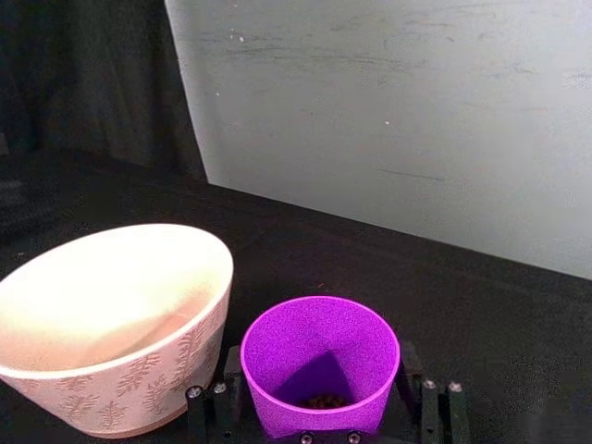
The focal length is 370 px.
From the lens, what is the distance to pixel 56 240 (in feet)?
1.35

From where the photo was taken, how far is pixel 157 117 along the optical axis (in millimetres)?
823

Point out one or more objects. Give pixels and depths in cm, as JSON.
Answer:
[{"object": "bowl", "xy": [112, 315], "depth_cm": 26.0}, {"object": "cup", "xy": [319, 365], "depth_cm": 16.4}]

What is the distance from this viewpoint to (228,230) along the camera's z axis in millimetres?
412

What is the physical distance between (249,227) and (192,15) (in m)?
0.61

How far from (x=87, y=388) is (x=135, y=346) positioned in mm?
103

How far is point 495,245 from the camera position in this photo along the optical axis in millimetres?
646

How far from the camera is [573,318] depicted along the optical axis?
27.5cm

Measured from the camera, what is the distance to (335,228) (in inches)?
15.78

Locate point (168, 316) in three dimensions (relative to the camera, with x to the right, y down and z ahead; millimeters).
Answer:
(-94, 70, 270)

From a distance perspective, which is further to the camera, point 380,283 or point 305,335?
point 380,283

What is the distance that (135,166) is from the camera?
0.61m

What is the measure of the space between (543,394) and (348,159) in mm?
558

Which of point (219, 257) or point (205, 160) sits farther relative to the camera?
point (205, 160)

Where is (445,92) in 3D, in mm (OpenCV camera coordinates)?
(242, -211, 584)

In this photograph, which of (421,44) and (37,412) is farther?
(421,44)

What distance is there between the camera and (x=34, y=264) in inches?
8.86

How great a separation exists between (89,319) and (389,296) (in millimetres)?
230
